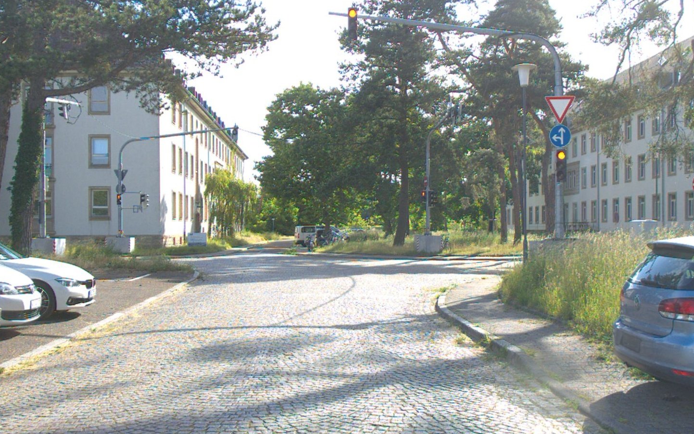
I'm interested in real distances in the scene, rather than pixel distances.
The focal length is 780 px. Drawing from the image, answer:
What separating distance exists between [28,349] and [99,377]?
2720 mm

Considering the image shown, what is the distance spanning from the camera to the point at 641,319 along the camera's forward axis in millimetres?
7255

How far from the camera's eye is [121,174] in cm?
4489

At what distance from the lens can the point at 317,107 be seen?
6427 centimetres

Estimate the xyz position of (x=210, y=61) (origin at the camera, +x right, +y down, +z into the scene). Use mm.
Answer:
(-4822, -5218, 27421)

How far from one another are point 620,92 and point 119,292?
16.5 m

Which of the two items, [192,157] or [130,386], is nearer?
[130,386]

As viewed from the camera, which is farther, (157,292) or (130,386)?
(157,292)

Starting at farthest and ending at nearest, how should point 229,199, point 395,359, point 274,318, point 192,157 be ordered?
point 229,199, point 192,157, point 274,318, point 395,359

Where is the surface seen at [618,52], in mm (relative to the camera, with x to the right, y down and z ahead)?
(9148, -5282, 26369)

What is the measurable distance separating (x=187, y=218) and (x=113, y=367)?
57.8m

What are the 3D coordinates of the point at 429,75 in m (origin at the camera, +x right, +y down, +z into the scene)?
(5.63, -9.17, 53.11)

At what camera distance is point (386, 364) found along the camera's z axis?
893 cm

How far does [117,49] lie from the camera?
23264 millimetres

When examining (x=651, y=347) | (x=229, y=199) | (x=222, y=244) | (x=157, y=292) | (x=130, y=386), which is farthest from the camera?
(x=229, y=199)

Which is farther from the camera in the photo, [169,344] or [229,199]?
[229,199]

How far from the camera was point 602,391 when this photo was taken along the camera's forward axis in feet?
24.8

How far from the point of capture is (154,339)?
1095cm

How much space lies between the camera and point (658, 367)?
271 inches

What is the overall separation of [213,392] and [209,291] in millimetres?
12363

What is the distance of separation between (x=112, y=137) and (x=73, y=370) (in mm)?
47690

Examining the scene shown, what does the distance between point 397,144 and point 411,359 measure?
3991cm

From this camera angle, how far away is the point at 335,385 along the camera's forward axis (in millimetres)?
7613
